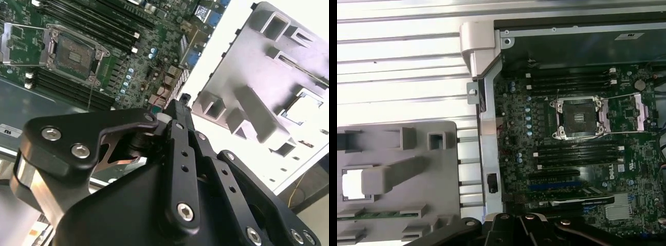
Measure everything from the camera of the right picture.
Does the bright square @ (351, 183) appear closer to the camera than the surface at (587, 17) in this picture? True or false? False.
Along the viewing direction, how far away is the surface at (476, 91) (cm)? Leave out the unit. 22.4
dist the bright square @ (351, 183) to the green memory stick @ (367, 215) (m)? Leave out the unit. 0.063
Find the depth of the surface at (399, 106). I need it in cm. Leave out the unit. 37.4
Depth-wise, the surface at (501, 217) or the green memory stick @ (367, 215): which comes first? surface at (501, 217)
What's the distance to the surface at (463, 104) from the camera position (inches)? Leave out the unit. 14.8
